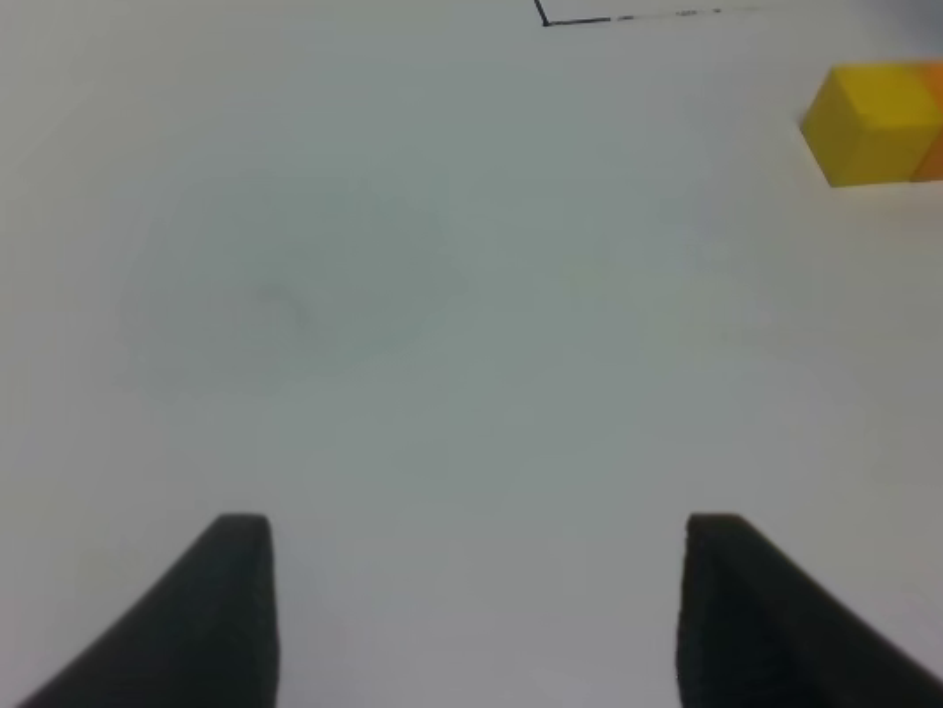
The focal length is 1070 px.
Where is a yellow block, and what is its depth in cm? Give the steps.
Position in the image: (871, 124)
Edges: (871, 66), (876, 181)
Apparent span = sqrt((876 - 871)^2 + (181 - 66)^2) = 115 px
True span: about 5.0 cm
Depth = focal length * true span / apparent span = 1070 * 5.0 / 115 = 46.5 cm
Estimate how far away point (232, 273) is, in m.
0.44
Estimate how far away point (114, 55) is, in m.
0.51
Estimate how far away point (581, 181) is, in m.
0.48
